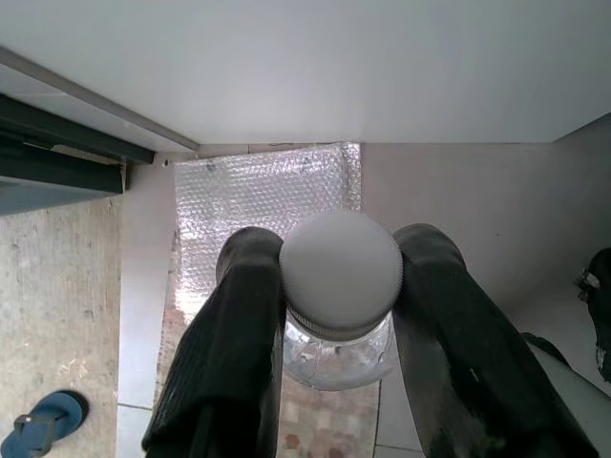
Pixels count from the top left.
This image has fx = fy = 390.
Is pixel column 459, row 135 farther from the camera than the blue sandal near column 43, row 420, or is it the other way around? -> the blue sandal near column 43, row 420
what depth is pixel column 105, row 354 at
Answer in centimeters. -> 81.1 cm
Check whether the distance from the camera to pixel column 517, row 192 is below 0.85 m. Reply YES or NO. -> YES
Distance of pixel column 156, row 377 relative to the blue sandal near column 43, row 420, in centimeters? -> 31.0 cm
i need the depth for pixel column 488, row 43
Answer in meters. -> 0.281 m
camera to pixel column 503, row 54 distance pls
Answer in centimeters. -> 29.8 cm
